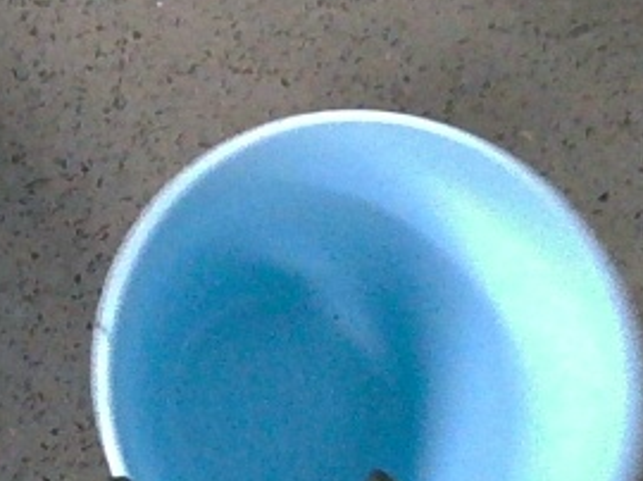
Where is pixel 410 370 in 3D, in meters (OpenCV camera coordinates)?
(0.021, 0.031, 0.232)

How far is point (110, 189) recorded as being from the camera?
0.237 metres

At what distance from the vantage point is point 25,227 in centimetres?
23.1

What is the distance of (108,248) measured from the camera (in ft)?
0.772

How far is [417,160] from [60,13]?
0.406ft

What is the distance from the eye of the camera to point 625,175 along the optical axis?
0.264 meters

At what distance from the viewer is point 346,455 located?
0.233 meters

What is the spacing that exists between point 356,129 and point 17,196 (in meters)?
0.108

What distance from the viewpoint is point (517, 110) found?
0.262m

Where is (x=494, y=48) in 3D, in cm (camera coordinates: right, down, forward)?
(4.4, -5.1, 26.4)

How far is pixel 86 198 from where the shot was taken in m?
0.235

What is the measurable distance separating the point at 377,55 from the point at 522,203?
0.351 feet

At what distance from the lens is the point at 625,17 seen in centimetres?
27.3

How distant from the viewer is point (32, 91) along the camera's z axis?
23.8 cm

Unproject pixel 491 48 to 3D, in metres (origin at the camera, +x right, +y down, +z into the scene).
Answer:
(0.044, -0.051, 0.264)

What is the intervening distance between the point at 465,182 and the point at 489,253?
15mm

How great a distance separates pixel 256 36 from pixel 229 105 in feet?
0.066
